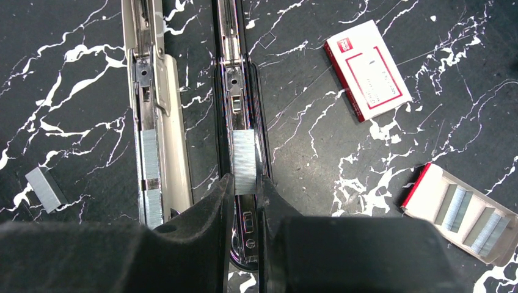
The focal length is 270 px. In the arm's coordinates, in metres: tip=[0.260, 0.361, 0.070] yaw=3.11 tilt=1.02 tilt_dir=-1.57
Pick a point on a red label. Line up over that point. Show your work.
Red label: at (344, 43)
Going straight down, the gripper lands at: (245, 180)
Gap right in the image ~ 0.071 m
Gap up in the image ~ 0.102 m
Image right, in the arm's axes = (cos(yaw), sin(yaw)) = (cos(3.11), sin(3.11)) = (-1.000, 0.032)
Image up, in the arm's axes = (-sin(yaw), cos(yaw)) = (-0.032, -1.000)
Move = gap right * image right + gap up * image up = 0.071 * (-1.000, 0.032) + 0.102 * (-0.032, -1.000) = (-0.074, -0.100) m
Goal = tip + move = (0.260, 0.361) + (-0.074, -0.100) = (0.186, 0.261) m
Distance to move = sqrt((-0.074)**2 + (-0.100)**2) = 0.124 m
Lined up before moving (within 0.02 m)? 0.124 >= 0.02, so no
